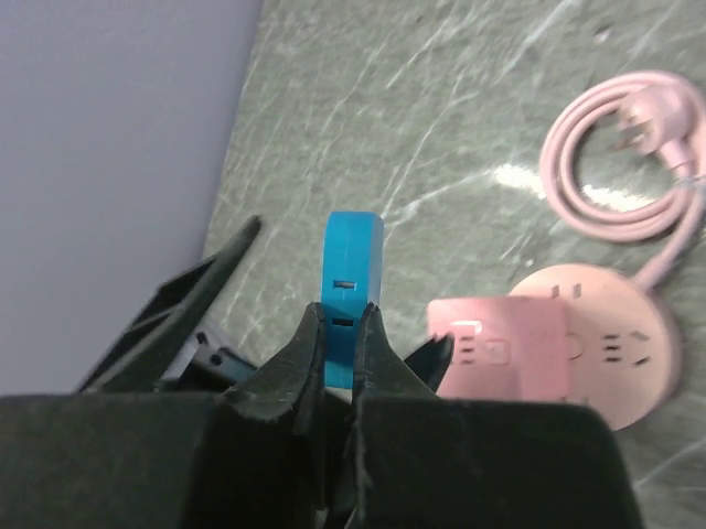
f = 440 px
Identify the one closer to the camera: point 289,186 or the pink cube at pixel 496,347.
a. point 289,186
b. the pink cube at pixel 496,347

b.

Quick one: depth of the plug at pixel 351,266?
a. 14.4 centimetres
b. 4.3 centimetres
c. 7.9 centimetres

a.

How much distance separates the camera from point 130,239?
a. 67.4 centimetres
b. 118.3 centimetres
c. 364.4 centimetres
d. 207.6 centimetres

a.

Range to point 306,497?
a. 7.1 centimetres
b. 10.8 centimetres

a.

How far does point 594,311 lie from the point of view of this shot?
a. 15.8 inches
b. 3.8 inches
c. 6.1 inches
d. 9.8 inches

d.

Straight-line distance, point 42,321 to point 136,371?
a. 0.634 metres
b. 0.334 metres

a.

